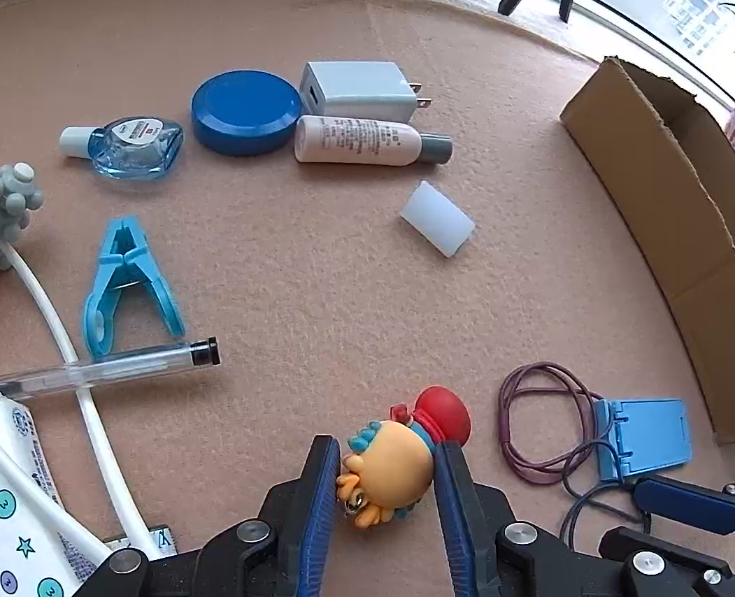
[request] Need to know if point (123, 266) is further from the camera than point (234, 161).
[reply] no
[request] Camera distance of point (402, 191)?
[reply] 7.4 inches
[request] Estimate the distance from the camera to point (577, 291).
[reply] 7.7 inches
[request] Could you tell me how far apart point (391, 363) and point (234, 161) really are?
[reply] 4.1 inches
[request] Pick the nearer of point (391, 363) and point (157, 450).
[reply] point (157, 450)
